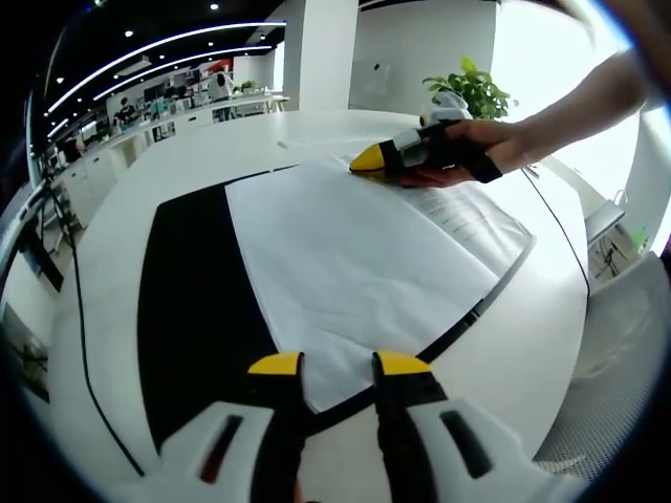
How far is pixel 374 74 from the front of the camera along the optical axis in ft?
8.089

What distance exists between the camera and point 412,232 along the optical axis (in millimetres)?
211

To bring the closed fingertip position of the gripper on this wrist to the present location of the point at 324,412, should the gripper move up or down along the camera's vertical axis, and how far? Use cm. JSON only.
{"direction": "down", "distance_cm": 3.1}

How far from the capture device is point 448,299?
156 mm

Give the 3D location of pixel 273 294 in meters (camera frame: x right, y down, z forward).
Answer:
(-0.048, 0.032, 0.155)

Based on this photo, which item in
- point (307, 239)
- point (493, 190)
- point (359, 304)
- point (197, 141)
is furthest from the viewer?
point (197, 141)

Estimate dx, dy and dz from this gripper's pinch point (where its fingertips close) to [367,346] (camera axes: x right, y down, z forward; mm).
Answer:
(15, 1, 14)

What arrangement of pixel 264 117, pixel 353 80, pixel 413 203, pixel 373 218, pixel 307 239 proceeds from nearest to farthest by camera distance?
pixel 307 239, pixel 373 218, pixel 413 203, pixel 264 117, pixel 353 80

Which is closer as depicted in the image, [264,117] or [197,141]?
[197,141]

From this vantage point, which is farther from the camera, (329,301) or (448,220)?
(448,220)

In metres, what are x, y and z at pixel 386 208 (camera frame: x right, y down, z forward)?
(0.053, -0.048, 0.239)

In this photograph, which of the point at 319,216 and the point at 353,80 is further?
the point at 353,80

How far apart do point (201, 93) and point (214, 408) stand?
5.148 meters

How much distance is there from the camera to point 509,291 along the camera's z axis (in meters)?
0.170

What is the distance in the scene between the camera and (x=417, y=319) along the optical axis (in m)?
0.144

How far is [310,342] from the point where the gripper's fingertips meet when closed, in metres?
0.025

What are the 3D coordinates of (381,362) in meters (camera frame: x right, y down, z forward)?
(0.021, 0.054, 0.097)

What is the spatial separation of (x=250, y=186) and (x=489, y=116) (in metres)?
0.773

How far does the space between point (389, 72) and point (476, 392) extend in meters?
3.442

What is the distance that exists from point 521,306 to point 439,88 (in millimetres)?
900

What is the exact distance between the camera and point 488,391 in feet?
0.339

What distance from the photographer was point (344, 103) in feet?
8.420

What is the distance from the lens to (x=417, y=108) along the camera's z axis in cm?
228.2

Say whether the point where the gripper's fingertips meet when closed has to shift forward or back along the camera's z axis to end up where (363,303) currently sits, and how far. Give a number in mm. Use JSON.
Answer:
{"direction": "forward", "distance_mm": 37}

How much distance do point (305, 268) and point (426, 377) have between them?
122 mm

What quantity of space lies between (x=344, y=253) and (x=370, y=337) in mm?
79

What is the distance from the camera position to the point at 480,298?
156 mm
